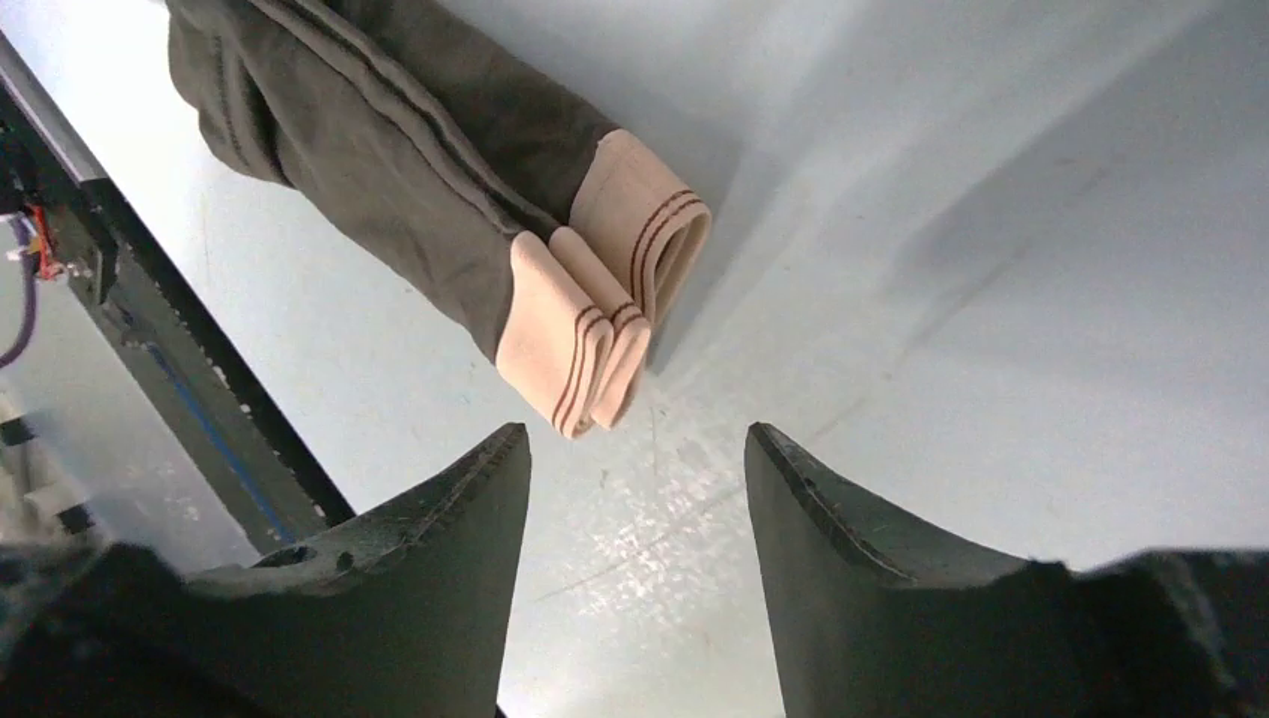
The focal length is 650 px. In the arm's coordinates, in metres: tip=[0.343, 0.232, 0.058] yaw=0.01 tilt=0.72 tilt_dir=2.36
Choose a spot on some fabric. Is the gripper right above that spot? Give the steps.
Fabric: pixel (371, 108)
Spot straight below the gripper: (727, 364)
Offset right in the picture ≈ -0.102 m
Offset up in the picture ≈ 0.070 m
Picture right, in the arm's axes = (cos(yaw), sin(yaw)) = (cos(0.01), sin(0.01)) = (1.000, 0.010)
Picture up, in the arm's axes = (-sin(yaw), cos(yaw)) = (-0.010, 1.000)
Move = offset right · picture right + offset up · picture up = -0.102 · (1.000, 0.010) + 0.070 · (-0.010, 1.000) = (-0.103, 0.069) m
New position = tip + move = (0.343, 0.232) + (-0.103, 0.069) = (0.240, 0.301) m
Distance to move = √((-0.103)² + 0.069²) = 0.124 m
Lined up (within 0.02 m)? 0.124 ≥ 0.02, so no
